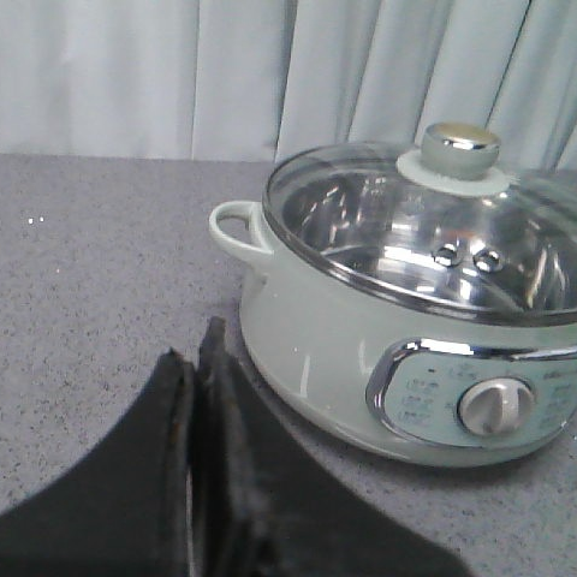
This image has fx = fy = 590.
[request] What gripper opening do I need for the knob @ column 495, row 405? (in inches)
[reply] 1.6 inches
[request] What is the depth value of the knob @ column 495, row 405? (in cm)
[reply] 31.2 centimetres
